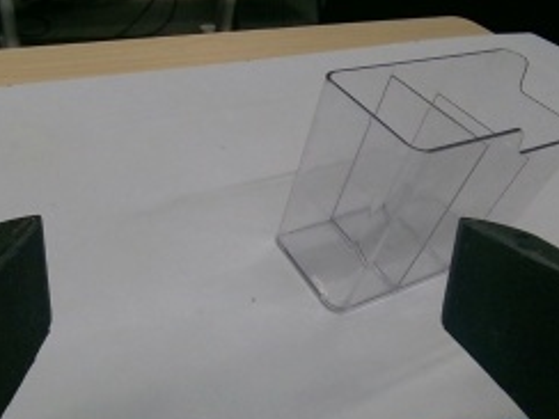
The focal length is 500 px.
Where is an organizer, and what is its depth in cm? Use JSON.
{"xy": [356, 236], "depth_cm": 22.3}
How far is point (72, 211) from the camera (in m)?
0.280
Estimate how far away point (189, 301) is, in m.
0.247
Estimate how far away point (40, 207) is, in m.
0.278
